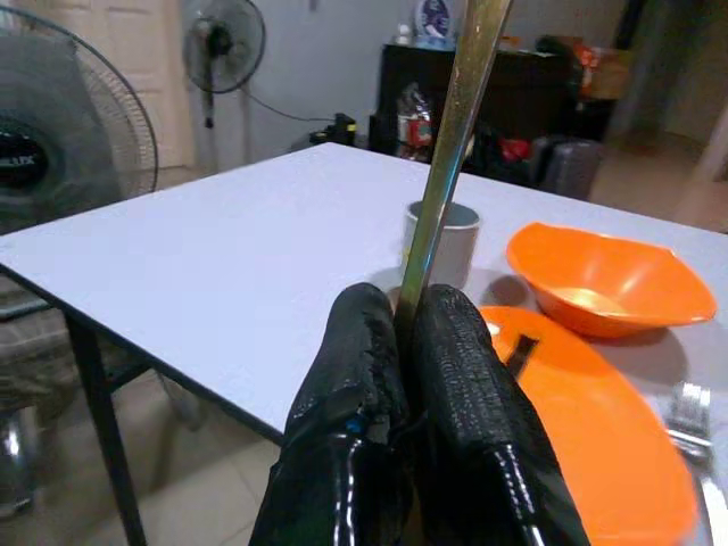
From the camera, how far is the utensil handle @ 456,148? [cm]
Around 7.5 centimetres.
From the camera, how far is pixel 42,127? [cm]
Around 80.8 centimetres.
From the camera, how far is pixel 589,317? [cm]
Around 39.1 centimetres.
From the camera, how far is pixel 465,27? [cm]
Around 7.2 centimetres.
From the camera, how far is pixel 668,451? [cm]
Around 29.7 centimetres.
